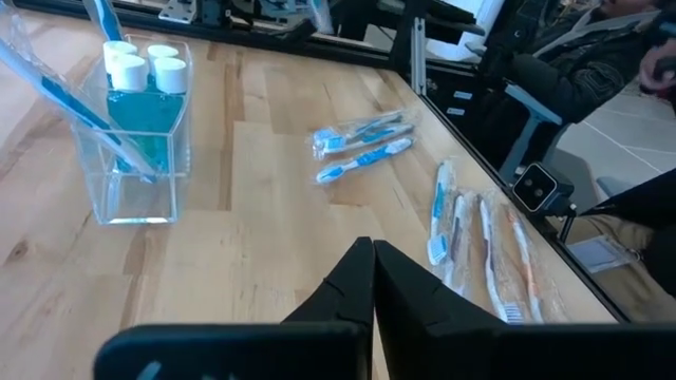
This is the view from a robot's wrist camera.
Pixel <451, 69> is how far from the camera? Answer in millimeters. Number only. 766
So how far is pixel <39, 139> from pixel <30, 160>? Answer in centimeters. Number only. 3.4
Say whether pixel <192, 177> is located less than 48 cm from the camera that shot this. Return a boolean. True
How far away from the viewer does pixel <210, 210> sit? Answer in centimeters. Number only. 28.2
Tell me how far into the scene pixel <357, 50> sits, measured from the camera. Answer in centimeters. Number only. 70.2
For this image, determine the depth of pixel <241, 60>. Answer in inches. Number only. 21.9
